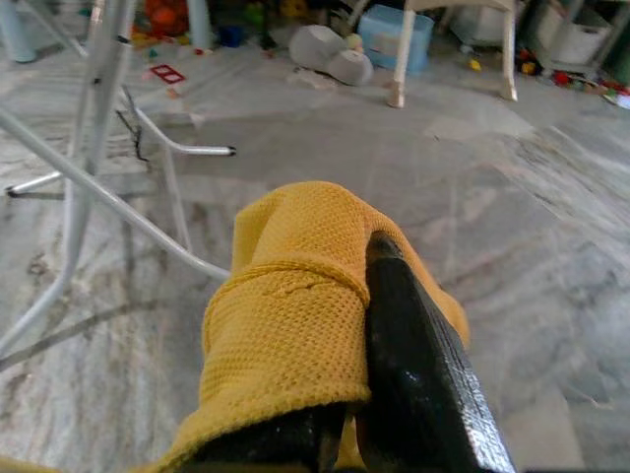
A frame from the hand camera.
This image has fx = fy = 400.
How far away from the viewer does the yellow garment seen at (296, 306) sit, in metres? ~0.060 metres
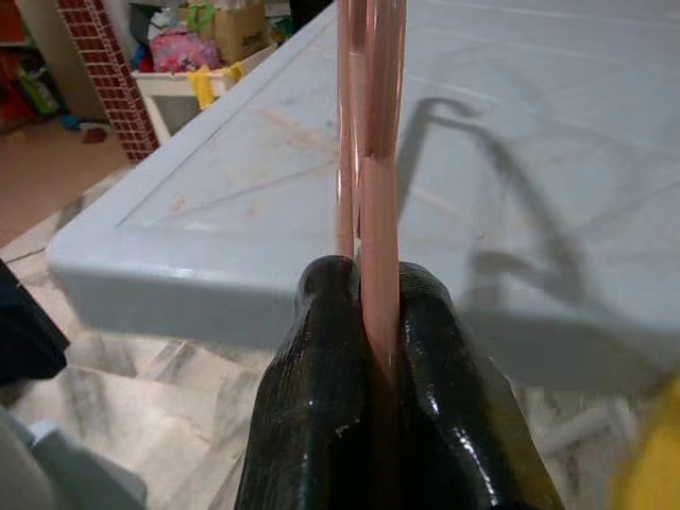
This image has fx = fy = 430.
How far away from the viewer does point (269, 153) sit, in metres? ~0.252 metres
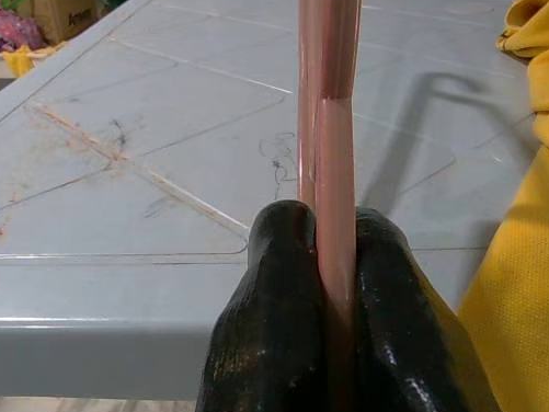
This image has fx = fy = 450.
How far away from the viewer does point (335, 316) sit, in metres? ~0.068 metres
